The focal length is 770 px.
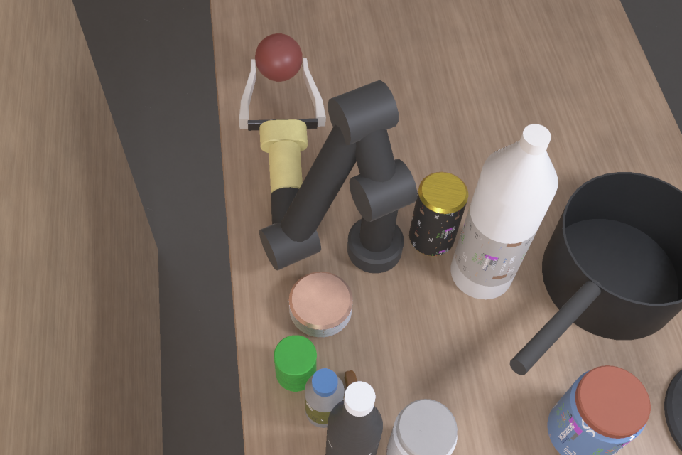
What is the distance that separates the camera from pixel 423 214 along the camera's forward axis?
1019mm

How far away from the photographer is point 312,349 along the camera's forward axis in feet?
3.131

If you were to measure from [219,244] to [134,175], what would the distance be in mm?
352

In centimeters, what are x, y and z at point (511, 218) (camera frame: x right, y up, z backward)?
(19.6, 1.0, -88.7)

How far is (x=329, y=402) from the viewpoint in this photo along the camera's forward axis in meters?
0.899

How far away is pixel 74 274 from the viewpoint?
1.184 meters

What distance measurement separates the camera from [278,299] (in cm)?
105.6

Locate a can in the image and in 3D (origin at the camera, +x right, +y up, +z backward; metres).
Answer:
[320, 304], at (-0.027, -0.102, -1.015)

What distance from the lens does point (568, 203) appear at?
3.330 ft

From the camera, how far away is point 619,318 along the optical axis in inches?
38.86

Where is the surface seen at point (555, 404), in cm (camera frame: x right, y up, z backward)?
(27.6, -22.8, -99.2)

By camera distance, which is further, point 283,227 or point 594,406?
point 283,227

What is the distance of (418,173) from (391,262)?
0.576ft

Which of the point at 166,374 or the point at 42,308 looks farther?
the point at 166,374

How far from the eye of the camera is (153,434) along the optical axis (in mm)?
1750

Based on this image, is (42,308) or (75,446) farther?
(75,446)

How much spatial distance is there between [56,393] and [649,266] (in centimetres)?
83.6

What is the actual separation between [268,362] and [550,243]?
1.365 feet

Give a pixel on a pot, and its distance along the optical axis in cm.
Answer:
(617, 254), 110.7 cm
